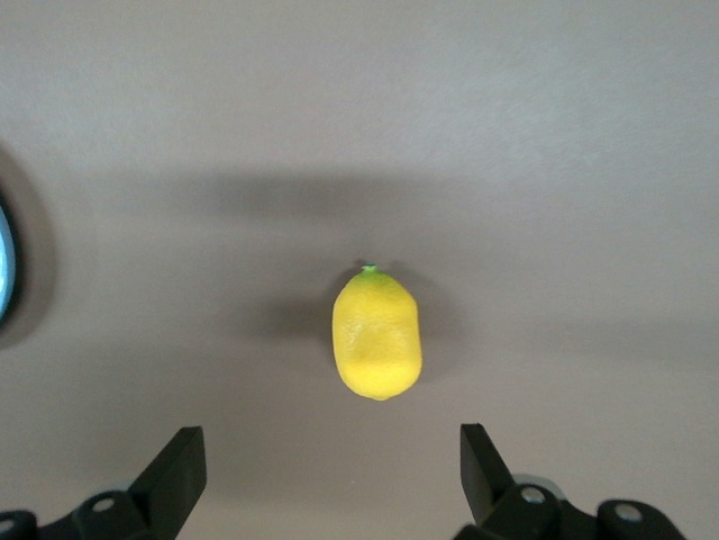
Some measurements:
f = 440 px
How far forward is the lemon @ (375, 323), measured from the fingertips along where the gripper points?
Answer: The lemon @ (375, 323) is 10.7 centimeters ahead.
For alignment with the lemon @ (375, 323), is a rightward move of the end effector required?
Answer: Yes
